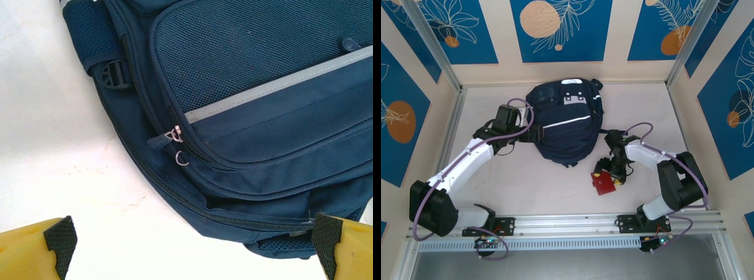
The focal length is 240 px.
Say the depth of the student bag at pixel <268, 85>.
About 0.196 m.
Could you estimate how far the point at <28, 221> is from the camera?
About 0.224 m.
Camera-to-point at <266, 203> range?
About 0.214 m.
Taking depth into account, what's the distance between the point at <78, 157> and the student bag at pixel <268, 85>?
About 0.195 m.
Who is nearer to the camera, the point at <78, 157> or the point at <254, 158>?
The point at <254, 158>.
Is the point at <254, 204> more than 0.15 m from where the picture was taken?
Yes.
What is the depth value of the point at <94, 178>?
About 0.245 m.
Does the point at <238, 253> sit beyond the 0.42 m mark from the camera?
No.
